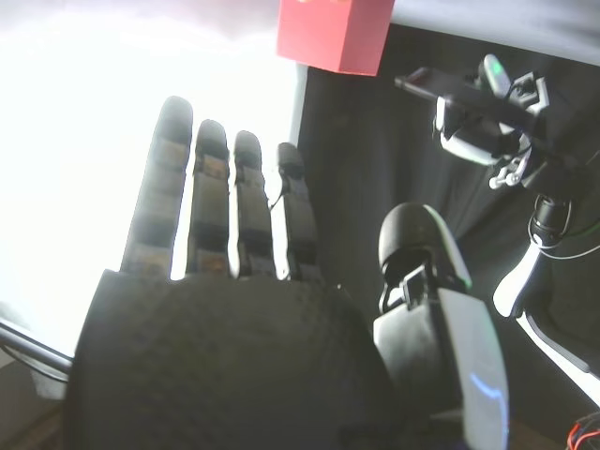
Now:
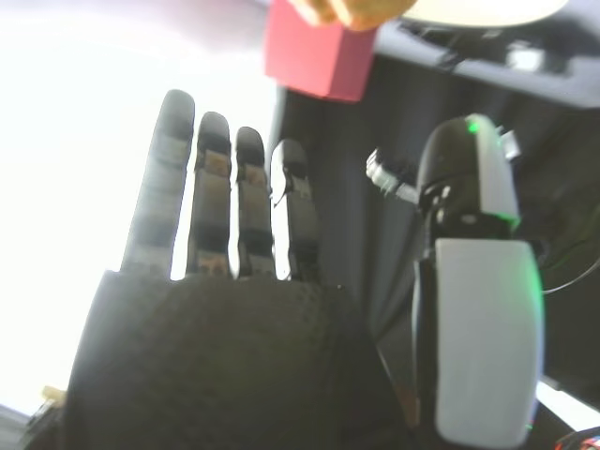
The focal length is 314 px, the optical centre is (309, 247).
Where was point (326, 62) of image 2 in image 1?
[337, 39]
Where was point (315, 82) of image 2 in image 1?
[327, 60]
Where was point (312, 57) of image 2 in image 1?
[323, 35]
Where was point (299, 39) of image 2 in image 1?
[310, 18]
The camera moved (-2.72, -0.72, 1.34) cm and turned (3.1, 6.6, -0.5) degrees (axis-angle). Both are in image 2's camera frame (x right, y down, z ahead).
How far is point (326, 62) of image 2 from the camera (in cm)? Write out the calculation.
Same point in image 1: (337, 39)
Lens distortion: small
Corrected for the turn = (337, 39) rotated by (-3.1, -6.6, 0.5) degrees = (302, 63)
Shift in x = 302 - 326 = -24 px
Pixels from centre = 302 - 309 = -7 px
Depth = (focal length * move right - pixels from centre * move ahead) / shift = (314 * (-2.72) - (-7) * 1.34) / (-24) = (-854.08 - (-9.38)) / (-24) = -844.7 / (-24) = 35.2 cm
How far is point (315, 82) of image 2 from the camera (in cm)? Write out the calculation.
Same point in image 1: (327, 60)
Lens distortion: small
Corrected for the turn = (327, 60) rotated by (-3.1, -6.6, 0.5) degrees = (292, 82)
Shift in x = 292 - 315 = -23 px
Pixels from centre = 292 - 309 = -17 px
Depth = (focal length * move right - pixels from centre * move ahead) / shift = (314 * (-2.72) - (-17) * 1.34) / (-23) = (-854.08 - (-22.78)) / (-23) = -831.3 / (-23) = 36.1 cm
